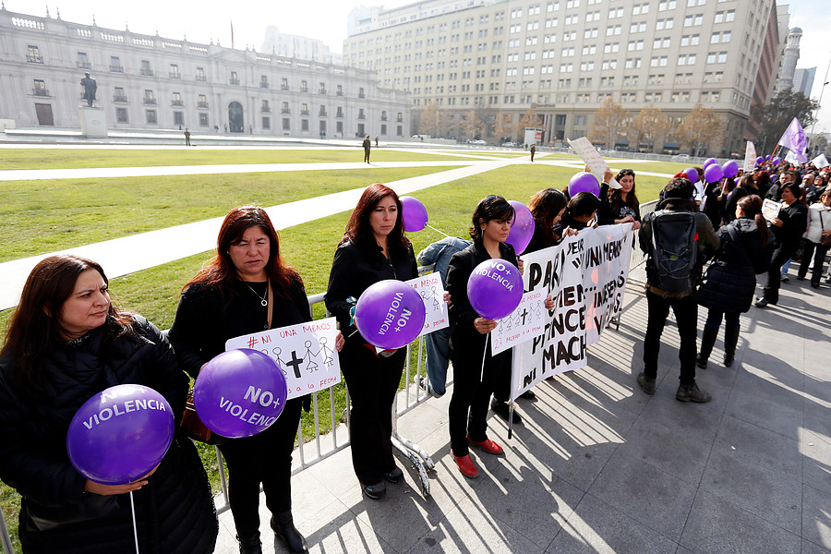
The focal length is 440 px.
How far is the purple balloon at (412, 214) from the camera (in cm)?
421.1
